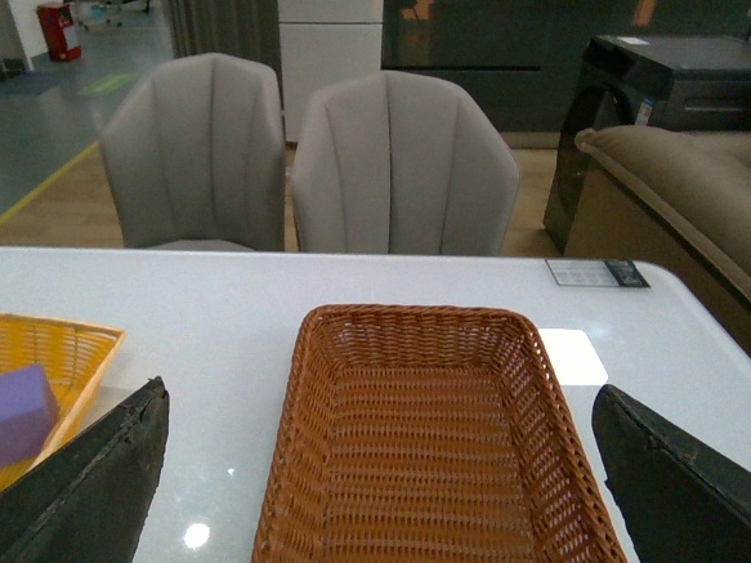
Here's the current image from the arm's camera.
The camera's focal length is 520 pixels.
To point right at the brown basket located at (429, 464), I need to shift 3 in to the right and 13 in down.
To be level with the brown basket located at (429, 464), the gripper must still advance 10 in.
